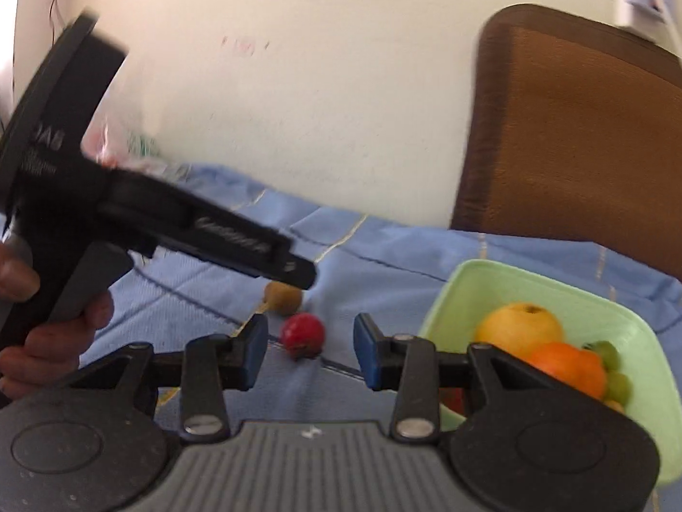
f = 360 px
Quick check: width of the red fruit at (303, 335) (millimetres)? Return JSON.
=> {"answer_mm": 28}
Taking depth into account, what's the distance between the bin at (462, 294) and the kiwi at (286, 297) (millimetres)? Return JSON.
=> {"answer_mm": 123}
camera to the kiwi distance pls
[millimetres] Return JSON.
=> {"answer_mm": 250}
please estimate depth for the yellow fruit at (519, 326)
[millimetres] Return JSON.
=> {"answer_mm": 174}
